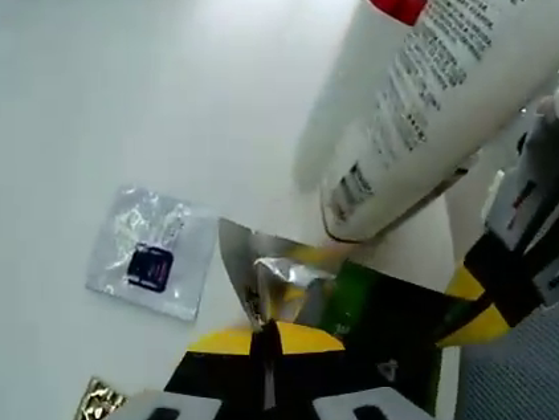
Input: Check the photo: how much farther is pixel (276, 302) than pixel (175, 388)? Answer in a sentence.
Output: The camera's distance to pixel (276, 302) is greater than its distance to pixel (175, 388) by 7 centimeters.
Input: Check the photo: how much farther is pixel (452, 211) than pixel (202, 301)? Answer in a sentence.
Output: The camera's distance to pixel (452, 211) is greater than its distance to pixel (202, 301) by 8 centimeters.
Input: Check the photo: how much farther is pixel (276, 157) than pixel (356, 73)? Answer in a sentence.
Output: The camera's distance to pixel (276, 157) is greater than its distance to pixel (356, 73) by 8 centimeters.
